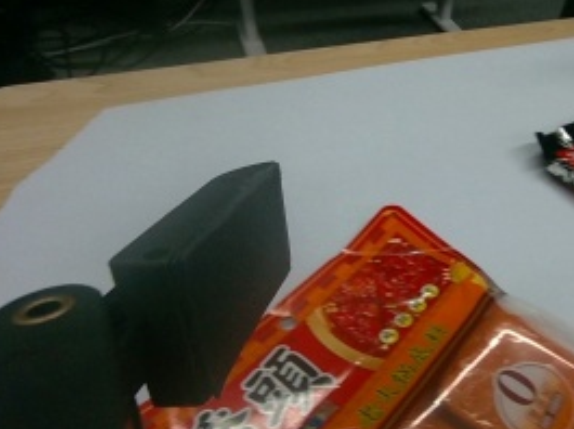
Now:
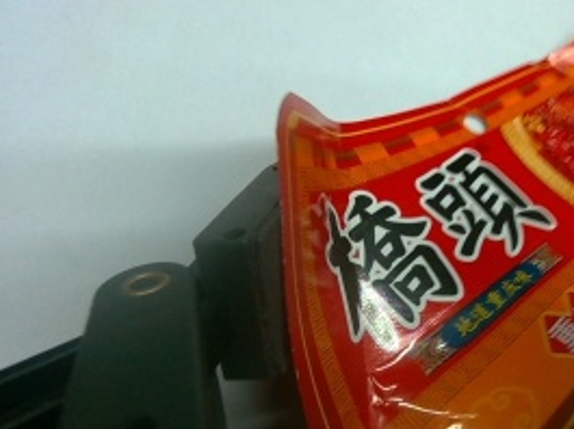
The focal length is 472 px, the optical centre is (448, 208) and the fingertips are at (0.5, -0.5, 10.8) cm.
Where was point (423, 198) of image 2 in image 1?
[246, 394]
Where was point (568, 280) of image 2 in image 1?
[338, 422]
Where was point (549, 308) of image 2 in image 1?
out of view
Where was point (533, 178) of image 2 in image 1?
[326, 351]
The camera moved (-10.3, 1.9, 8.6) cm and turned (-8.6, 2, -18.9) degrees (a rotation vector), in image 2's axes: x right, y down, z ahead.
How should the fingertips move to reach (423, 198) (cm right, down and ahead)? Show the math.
Same point in image 1: (246, 394)
Lens distortion: small
Corrected for the turn = (246, 394) rotated by (8.6, -2, 18.9) degrees = (197, 245)
Disparity in x = 197 - 423 = -226 px
Pixels from centre = 197 - 448 = -251 px
Depth = (focal length * move right - pixels from centre * move ahead) / disparity = (472 * (-10.3) - (-251) * 8.6) / (-226) = (-4861.6 - (-2158.6)) / (-226) = -2703 / (-226) = 12.0 cm
Right of the camera = (x - centre x) * depth / focal length = (423 - 448) * 12.0 / 472 = -0.6 cm
Down from the camera = (y - centre y) * depth / focal length = (198 - 208) * 12.0 / 472 = -0.3 cm
From the fingertips = (right, down, depth) - fingertips = (-0.6, -0.3, 12.0) - (0.5, -0.5, 10.8) = (-1.1, 0.2, 1.2) cm
Between the fingers? maybe
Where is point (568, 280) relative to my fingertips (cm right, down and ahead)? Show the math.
Same point in image 1: (338, 422)
Lens distortion: small
Corrected for the turn = (338, 422) rotated by (8.6, -2, 18.9) degrees = (276, 297)
Disparity in x = 276 - 568 = -292 px
Pixels from centre = 276 - 448 = -172 px
Depth = (focal length * move right - pixels from centre * move ahead) / disparity = (472 * (-10.3) - (-172) * 8.6) / (-292) = (-4861.6 - (-1479.2)) / (-292) = -3382.4 / (-292) = 11.6 cm
Right of the camera = (x - centre x) * depth / focal length = (568 - 448) * 11.6 / 472 = 2.9 cm
Down from the camera = (y - centre y) * depth / focal length = (280 - 208) * 11.6 / 472 = 1.8 cm
From the fingertips = (right, down, depth) - fingertips = (2.9, 1.8, 11.6) - (0.5, -0.5, 10.8) = (2.4, 2.3, 0.8) cm
Between the fingers? no
